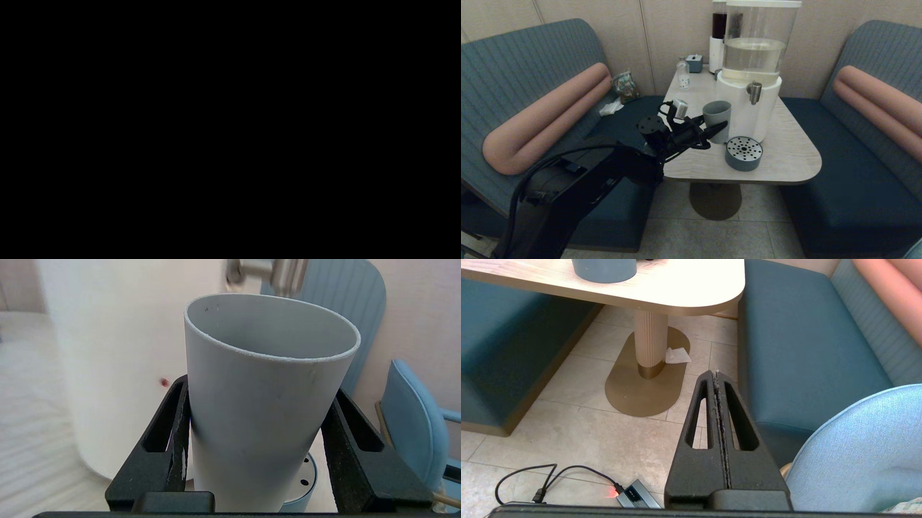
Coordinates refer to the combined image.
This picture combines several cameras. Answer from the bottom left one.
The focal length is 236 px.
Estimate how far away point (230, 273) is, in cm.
20.1
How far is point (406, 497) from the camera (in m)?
0.064
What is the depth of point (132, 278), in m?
0.167
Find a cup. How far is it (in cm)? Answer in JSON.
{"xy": [263, 402], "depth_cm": 7.7}
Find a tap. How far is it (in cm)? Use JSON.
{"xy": [284, 273], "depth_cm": 18.6}
